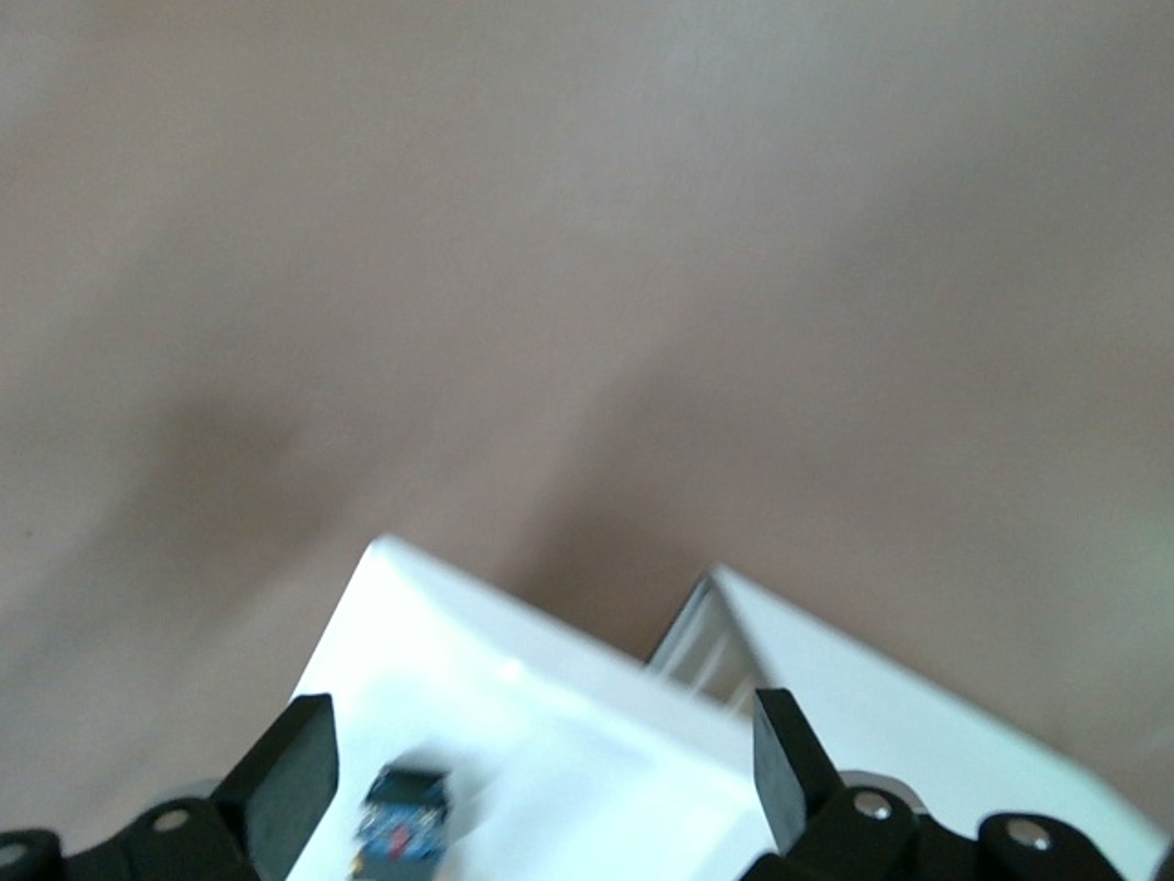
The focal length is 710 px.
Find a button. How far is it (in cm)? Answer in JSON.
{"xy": [406, 815], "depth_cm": 31.8}
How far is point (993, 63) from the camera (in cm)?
47.0
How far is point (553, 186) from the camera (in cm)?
48.4
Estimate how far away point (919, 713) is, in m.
0.507
